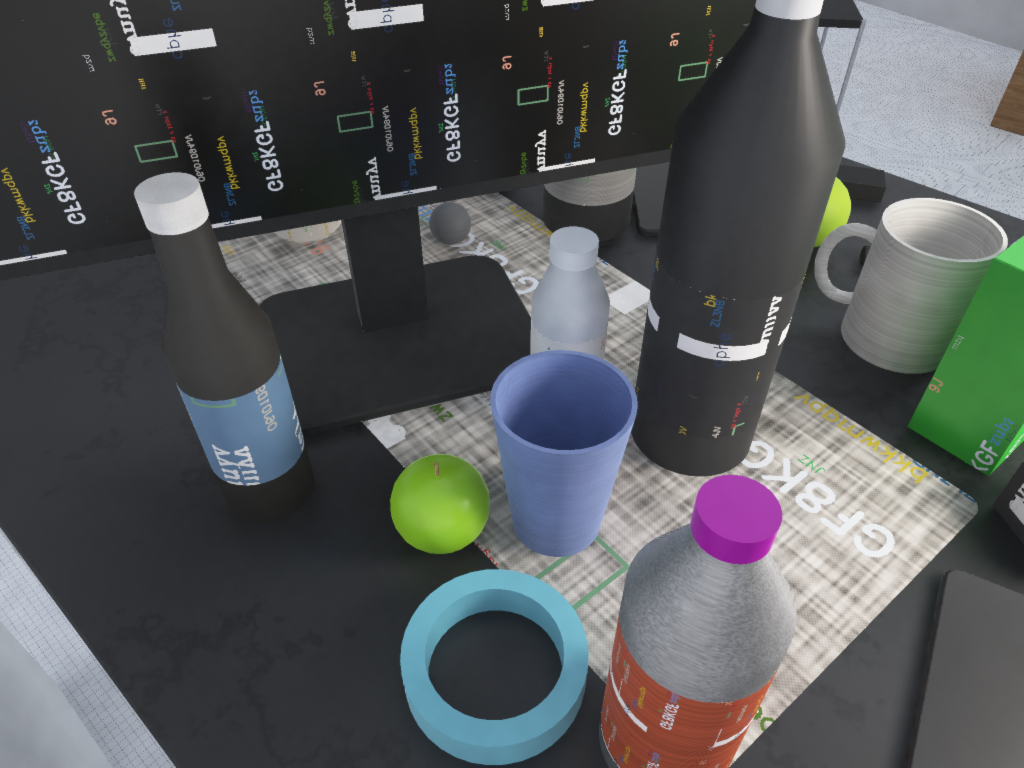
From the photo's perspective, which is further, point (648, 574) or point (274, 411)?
point (274, 411)

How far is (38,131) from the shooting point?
452mm

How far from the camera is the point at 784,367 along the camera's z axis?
62.4 cm

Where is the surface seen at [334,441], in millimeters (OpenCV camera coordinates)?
(-129, 42, 568)

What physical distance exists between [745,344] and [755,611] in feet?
0.68

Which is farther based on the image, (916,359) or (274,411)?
(916,359)

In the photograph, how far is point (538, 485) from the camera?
0.44 metres

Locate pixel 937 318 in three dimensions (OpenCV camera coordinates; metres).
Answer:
(0.316, -0.049, 0.580)

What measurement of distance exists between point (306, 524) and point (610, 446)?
221mm

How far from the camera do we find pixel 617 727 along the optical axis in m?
0.37

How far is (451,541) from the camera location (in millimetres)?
469

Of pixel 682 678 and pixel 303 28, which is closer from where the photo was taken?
pixel 682 678

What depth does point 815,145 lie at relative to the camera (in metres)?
0.38

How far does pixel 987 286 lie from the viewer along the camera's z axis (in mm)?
483

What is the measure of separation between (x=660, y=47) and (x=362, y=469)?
362 millimetres

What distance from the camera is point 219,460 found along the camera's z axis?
18.73 inches

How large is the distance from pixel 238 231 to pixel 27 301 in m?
0.29
